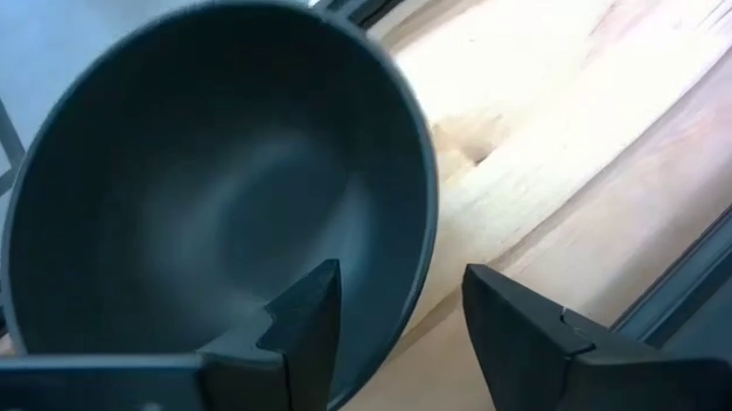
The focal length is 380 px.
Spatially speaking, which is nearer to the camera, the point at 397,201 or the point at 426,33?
the point at 397,201

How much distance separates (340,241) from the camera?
17.8cm

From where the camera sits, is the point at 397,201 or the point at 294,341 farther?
the point at 397,201

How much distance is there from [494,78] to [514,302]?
0.163m

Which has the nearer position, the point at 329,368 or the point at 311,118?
the point at 329,368

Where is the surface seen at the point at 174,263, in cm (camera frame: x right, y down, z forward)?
(-9.1, 2.8, 18.0)

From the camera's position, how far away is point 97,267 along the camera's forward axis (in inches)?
6.42

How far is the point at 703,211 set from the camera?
16.8cm

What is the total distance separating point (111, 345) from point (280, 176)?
0.100 meters

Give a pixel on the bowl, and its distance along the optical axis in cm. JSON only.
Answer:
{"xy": [213, 196], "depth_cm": 18.9}

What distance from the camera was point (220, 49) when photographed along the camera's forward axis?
16.0cm

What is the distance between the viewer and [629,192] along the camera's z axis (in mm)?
176

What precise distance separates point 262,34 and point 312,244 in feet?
0.308

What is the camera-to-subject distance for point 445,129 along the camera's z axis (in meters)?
0.204

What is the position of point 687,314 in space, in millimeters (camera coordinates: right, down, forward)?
(125, 43, 145)

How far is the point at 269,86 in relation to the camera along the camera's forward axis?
174 mm

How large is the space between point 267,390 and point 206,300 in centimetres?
14.3

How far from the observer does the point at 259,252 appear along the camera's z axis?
0.184m
